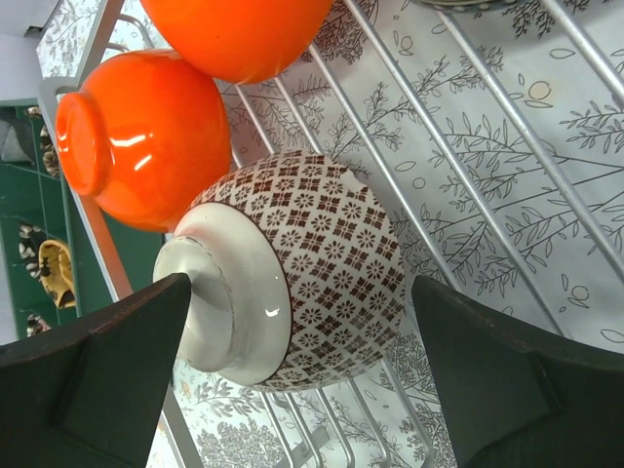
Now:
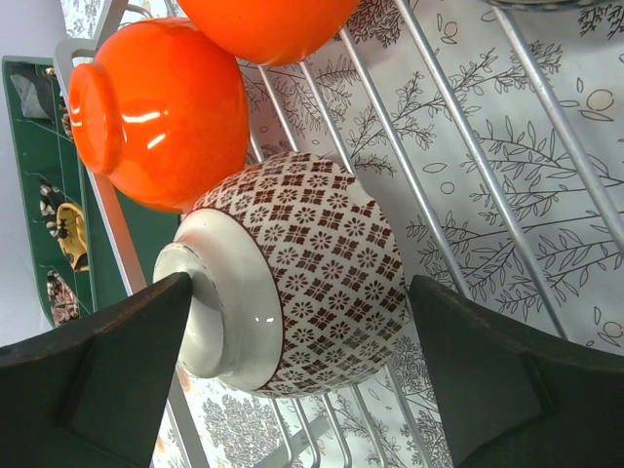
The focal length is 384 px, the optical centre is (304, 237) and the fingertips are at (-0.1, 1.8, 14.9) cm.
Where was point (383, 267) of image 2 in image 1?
[382, 247]
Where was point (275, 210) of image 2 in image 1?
[275, 197]
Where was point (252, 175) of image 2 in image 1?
[247, 170]
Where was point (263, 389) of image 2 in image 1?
[272, 379]
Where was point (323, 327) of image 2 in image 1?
[329, 307]
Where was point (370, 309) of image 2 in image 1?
[372, 288]
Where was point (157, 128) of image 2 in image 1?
[143, 150]
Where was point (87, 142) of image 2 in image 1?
[74, 167]
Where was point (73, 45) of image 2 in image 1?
[56, 83]
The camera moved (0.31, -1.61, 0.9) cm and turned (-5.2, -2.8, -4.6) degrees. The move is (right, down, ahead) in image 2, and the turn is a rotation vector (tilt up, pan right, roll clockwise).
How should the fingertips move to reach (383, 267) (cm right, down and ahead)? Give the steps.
Match in image 1: (382, 247)
Lens distortion: small
Corrected for the turn = (382, 247) rotated by (5.2, 2.8, 4.6) degrees = (402, 219)
Parallax in y = 219 - 267 = -48 px
Pixels from centre = 219 - 237 = -18 px
Depth = (focal length * move down - pixels from centre * move ahead) / parallax = (384 * (-1.61) - (-18) * 0.9) / (-48) = (-618.24 - (-16.2)) / (-48) = -602.04 / (-48) = 12.5 cm
Right of the camera = (x - centre x) * depth / focal length = (383 - 304) * 12.5 / 384 = 2.6 cm
Down from the camera = (y - centre y) * depth / focal length = (267 - 237) * 12.5 / 384 = 1.0 cm
From the fingertips = (right, down, depth) - fingertips = (2.6, 1.0, 12.5) - (-0.1, 1.8, 14.9) = (2.7, -0.8, -2.4) cm
Would closing now pinch that exact spot? no
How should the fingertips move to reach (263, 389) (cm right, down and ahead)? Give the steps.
Match in image 1: (272, 379)
Lens distortion: small
Corrected for the turn = (272, 379) rotated by (5.2, 2.8, 4.6) degrees = (282, 338)
Parallax in y = 338 - 389 = -51 px
Pixels from centre = 338 - 237 = 101 px
Depth = (focal length * move down - pixels from centre * move ahead) / parallax = (384 * (-1.61) - 101 * 0.9) / (-51) = (-618.24 - 90.9) / (-51) = -709.14 / (-51) = 13.9 cm
Right of the camera = (x - centre x) * depth / focal length = (263 - 304) * 13.9 / 384 = -1.5 cm
Down from the camera = (y - centre y) * depth / focal length = (389 - 237) * 13.9 / 384 = 5.5 cm
From the fingertips = (right, down, depth) - fingertips = (-1.5, 5.5, 13.9) - (-0.1, 1.8, 14.9) = (-1.4, 3.7, -1.0) cm
Would closing now pinch that exact spot? maybe
